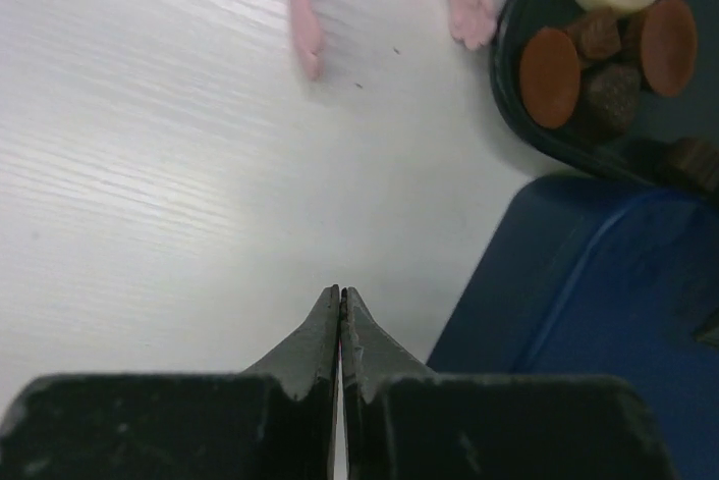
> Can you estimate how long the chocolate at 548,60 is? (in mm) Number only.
38
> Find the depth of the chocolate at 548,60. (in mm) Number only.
171
